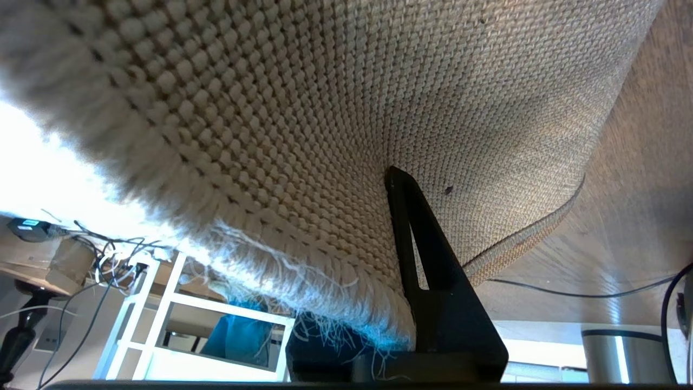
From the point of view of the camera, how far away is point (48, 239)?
103.0 centimetres

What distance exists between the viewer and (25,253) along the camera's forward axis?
100.9cm

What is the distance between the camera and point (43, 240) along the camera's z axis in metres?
1.025

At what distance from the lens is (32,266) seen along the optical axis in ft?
3.318

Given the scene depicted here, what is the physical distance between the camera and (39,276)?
102.9 centimetres

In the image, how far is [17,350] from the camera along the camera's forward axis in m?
1.296
